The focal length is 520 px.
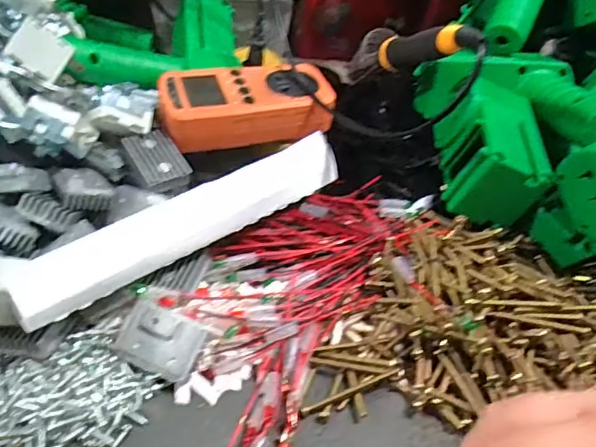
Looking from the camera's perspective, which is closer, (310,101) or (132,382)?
(132,382)

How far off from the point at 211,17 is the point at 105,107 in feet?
0.61

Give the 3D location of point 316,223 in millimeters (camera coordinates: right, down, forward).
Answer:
(12, 0, 361)

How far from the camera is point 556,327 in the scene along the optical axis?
298 millimetres

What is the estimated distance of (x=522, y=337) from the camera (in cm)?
29.4

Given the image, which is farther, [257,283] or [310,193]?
[310,193]

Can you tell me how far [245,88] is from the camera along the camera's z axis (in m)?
0.39

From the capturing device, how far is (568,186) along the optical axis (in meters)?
0.33

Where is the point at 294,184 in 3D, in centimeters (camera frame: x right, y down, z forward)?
(-0.3, -2.7, 36.3)

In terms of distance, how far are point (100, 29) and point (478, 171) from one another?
0.43 meters

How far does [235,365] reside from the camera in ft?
0.96

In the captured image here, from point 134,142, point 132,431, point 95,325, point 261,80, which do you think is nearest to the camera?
point 132,431

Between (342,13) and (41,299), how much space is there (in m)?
0.45

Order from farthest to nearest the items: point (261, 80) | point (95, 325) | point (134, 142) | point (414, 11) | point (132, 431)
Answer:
point (414, 11) → point (261, 80) → point (134, 142) → point (95, 325) → point (132, 431)

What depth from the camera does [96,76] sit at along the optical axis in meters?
0.41

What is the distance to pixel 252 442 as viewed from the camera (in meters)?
0.26

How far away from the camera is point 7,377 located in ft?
0.89

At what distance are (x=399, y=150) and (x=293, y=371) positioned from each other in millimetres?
220

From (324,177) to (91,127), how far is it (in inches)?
6.36

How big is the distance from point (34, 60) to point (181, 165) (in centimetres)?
11.9

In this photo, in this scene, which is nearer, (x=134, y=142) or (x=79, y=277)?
(x=79, y=277)

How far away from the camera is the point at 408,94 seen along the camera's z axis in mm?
484

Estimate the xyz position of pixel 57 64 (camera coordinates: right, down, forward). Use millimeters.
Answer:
(-165, -109, 350)
